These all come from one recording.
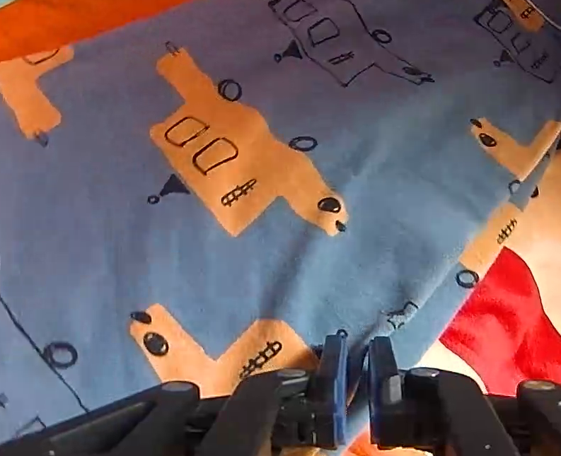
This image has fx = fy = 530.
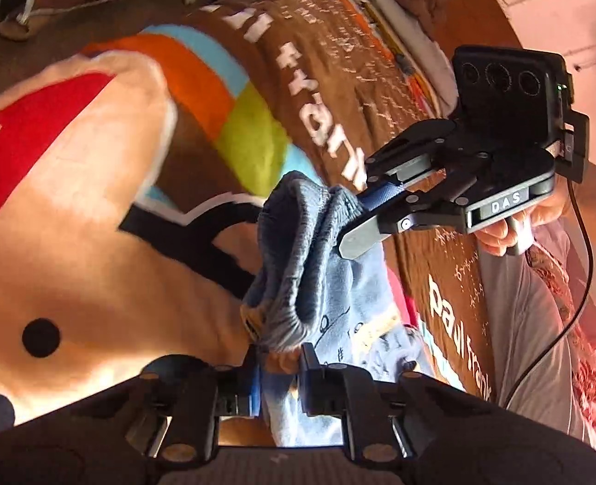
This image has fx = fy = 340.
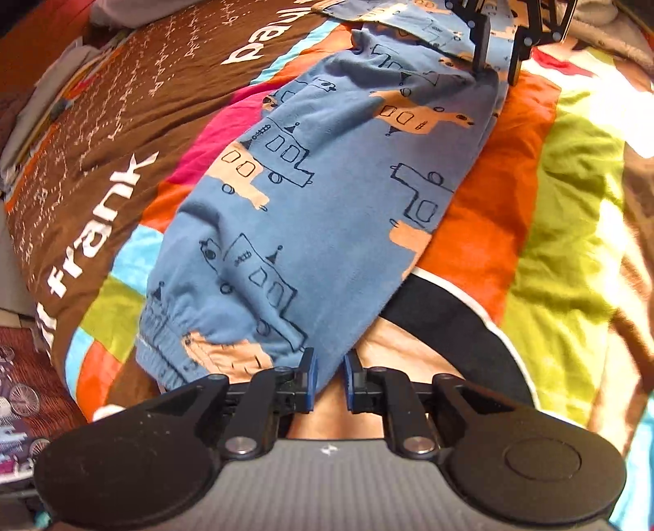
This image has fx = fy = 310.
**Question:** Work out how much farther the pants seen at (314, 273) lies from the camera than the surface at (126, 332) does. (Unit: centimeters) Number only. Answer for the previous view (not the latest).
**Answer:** 3.1

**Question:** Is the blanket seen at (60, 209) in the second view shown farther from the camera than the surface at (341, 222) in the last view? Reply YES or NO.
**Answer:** NO

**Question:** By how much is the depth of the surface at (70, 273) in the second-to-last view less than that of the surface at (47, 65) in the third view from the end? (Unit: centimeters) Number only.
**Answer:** 8.0

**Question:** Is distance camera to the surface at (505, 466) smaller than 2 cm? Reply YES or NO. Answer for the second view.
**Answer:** NO

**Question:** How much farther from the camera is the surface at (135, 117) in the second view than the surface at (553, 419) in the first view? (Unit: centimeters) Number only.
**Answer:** 7.6

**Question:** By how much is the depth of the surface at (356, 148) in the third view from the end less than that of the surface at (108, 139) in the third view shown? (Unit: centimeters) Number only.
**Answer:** 14.6

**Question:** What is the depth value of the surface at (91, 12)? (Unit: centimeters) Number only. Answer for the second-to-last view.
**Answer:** 58.6

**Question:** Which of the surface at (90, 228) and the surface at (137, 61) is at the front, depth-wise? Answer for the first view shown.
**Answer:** surface at (90, 228)

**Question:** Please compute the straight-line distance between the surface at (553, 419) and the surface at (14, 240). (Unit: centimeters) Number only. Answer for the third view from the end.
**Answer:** 15.2

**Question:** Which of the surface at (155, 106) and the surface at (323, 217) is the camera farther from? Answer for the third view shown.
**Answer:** surface at (155, 106)

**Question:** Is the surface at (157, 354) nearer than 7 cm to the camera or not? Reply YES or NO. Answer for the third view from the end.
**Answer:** NO

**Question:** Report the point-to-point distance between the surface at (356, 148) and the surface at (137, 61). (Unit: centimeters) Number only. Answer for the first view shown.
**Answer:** 9.2

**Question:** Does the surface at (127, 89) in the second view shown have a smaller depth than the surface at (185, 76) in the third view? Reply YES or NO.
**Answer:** YES

